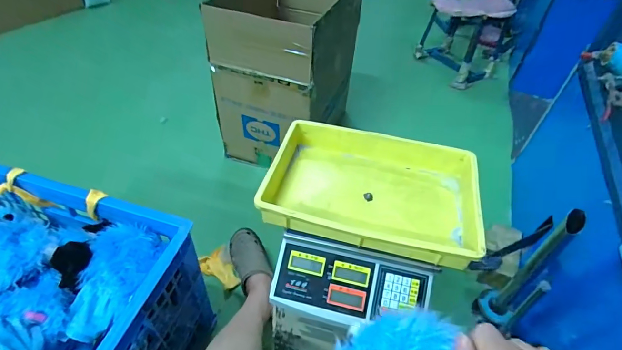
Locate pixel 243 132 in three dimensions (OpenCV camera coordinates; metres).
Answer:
(-0.252, -0.157, 1.311)

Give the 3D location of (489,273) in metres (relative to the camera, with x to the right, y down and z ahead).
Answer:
(0.548, 0.302, 1.084)

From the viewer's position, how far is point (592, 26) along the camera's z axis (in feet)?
5.291

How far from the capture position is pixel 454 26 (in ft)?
6.954

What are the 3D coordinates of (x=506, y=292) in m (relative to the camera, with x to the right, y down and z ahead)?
(0.533, 0.320, 0.962)

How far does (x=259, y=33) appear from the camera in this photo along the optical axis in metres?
1.023

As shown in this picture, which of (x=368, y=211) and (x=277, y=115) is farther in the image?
(x=277, y=115)

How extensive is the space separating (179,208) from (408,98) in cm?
150.1

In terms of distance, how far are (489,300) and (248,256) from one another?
69.2 centimetres

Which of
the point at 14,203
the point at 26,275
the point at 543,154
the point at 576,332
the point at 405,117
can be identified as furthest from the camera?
the point at 405,117

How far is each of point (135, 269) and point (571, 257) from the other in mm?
1061

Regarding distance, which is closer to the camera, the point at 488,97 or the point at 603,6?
the point at 603,6

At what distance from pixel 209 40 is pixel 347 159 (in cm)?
68.2

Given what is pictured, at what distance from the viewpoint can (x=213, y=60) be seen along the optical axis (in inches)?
44.88

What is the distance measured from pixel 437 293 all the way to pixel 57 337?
95.6cm

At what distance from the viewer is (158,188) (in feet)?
5.468

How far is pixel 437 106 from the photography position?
216.6 cm

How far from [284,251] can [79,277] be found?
348mm

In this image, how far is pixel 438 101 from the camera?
7.094ft

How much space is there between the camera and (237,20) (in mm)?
1026

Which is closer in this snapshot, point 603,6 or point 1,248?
point 1,248

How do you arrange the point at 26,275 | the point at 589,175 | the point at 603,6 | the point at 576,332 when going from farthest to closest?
1. the point at 603,6
2. the point at 589,175
3. the point at 576,332
4. the point at 26,275

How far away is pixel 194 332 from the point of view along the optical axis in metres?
0.861
